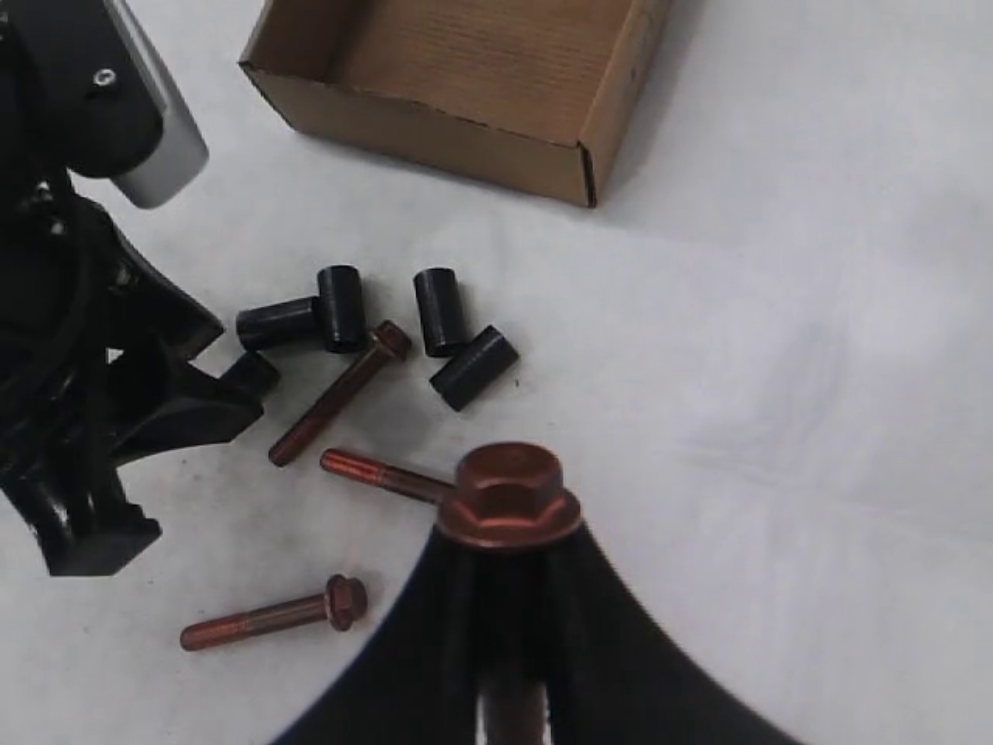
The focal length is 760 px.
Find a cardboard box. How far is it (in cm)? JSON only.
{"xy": [421, 131], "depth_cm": 30.8}
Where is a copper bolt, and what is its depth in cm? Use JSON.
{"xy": [511, 494], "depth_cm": 9.7}
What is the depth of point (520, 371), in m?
0.310
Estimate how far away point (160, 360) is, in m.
0.245
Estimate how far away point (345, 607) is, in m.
0.285
